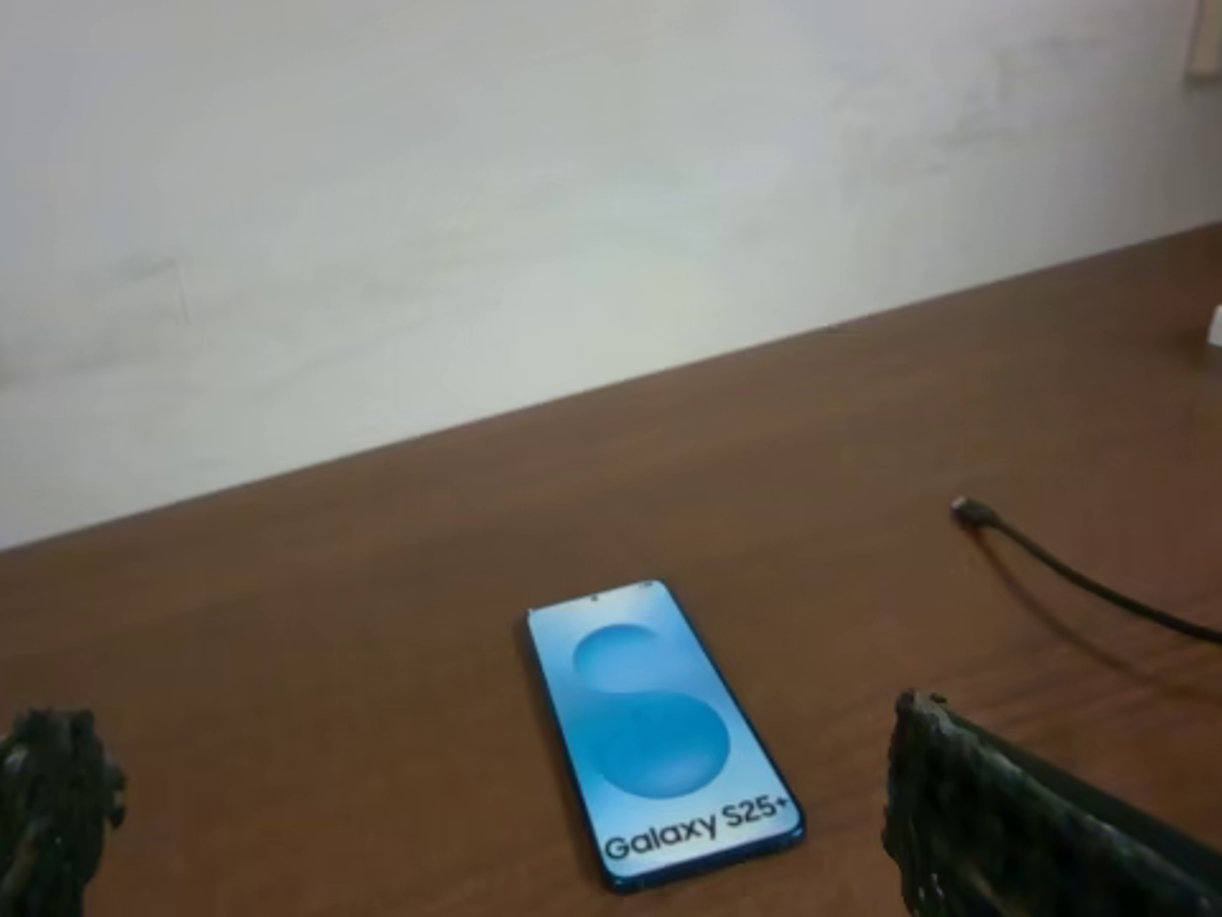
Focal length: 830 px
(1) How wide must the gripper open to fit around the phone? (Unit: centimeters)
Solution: Probably around 7.3 centimetres.
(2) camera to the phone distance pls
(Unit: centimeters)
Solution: 30.7 centimetres, roughly.
